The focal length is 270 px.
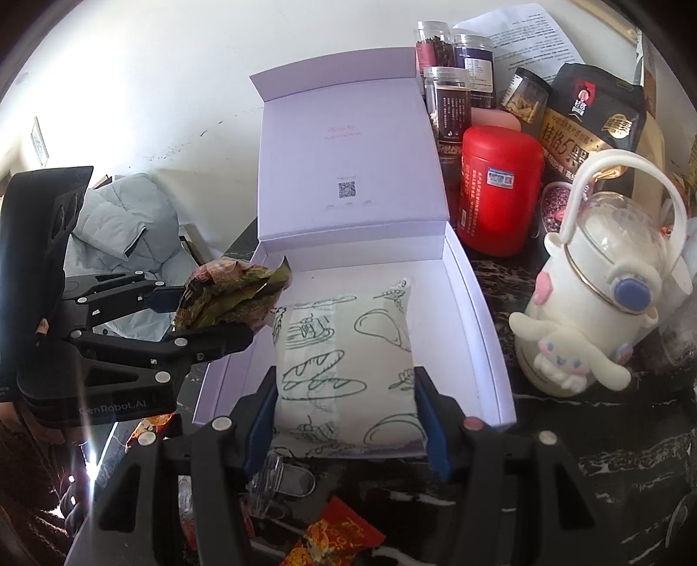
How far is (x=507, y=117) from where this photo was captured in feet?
0.84

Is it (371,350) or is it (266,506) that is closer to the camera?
(371,350)

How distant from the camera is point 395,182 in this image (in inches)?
10.94

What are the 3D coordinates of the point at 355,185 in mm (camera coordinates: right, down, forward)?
(11, -132, 285)

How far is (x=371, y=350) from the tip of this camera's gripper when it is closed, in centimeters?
3.3

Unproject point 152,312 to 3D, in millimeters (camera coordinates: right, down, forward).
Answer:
(-544, 32, 611)

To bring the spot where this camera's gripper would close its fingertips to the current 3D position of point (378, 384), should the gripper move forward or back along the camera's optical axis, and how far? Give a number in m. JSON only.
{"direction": "back", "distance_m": 0.037}

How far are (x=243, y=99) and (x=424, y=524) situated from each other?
0.72 m

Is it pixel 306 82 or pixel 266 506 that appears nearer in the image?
pixel 266 506

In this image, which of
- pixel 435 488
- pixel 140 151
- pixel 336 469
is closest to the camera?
pixel 435 488

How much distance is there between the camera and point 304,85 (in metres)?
0.28

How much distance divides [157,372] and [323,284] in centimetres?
23.9

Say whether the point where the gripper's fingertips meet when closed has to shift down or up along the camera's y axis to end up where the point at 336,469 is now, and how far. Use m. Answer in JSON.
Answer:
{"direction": "down", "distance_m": 0.095}

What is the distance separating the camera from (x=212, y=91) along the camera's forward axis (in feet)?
1.36

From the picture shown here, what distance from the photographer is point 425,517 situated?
0.466 ft

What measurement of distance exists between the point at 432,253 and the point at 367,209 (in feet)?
0.31

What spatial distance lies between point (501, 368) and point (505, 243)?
193 millimetres

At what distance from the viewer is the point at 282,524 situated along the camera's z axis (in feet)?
0.49

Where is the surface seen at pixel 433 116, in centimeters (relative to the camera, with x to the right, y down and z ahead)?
(11.0, -23.3, 26.5)

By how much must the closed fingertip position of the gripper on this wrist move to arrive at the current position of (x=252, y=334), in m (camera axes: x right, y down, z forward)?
(-0.057, -0.017, 0.023)

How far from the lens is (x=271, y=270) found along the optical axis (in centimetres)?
13.6

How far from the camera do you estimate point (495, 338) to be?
171 millimetres

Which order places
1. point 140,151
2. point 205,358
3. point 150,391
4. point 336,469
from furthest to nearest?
point 140,151 > point 336,469 > point 205,358 > point 150,391

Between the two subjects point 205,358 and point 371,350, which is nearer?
point 371,350

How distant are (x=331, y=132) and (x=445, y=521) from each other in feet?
1.36

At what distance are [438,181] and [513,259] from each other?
0.14 m

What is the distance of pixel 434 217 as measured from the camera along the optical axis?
0.899ft
